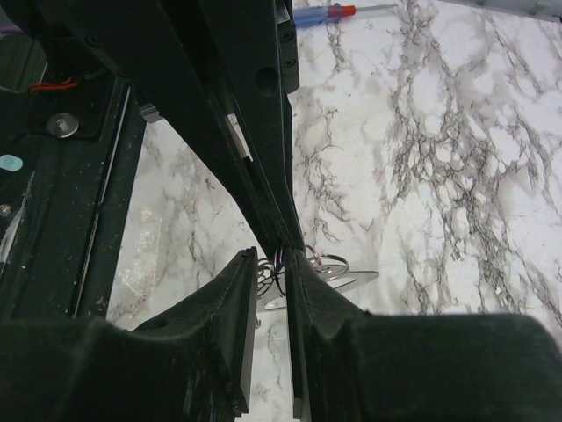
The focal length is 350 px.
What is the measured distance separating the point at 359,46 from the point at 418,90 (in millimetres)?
102

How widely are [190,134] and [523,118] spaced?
525 mm

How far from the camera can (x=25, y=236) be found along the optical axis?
0.315 m

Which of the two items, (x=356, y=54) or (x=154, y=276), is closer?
(x=154, y=276)

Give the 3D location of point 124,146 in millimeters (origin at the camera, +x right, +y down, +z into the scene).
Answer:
(-172, -72, 368)

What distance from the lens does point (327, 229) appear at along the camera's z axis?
1.203ft

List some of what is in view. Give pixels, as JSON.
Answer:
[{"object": "keyring", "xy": [281, 261]}]

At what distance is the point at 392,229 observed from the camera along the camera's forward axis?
1.244ft

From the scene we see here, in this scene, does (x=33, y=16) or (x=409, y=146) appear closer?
(x=33, y=16)

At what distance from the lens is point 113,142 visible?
0.367 metres

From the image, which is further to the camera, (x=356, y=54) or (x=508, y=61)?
(x=508, y=61)

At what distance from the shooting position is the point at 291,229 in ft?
0.485

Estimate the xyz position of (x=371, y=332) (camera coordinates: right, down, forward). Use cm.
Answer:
(0.9, 1.2, 3.4)

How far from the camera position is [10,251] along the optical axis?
1.009 ft

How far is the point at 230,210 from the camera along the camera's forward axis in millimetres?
357

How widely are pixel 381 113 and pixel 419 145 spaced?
0.203 ft

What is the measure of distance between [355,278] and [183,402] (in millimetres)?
301

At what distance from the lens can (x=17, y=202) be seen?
32.3 centimetres
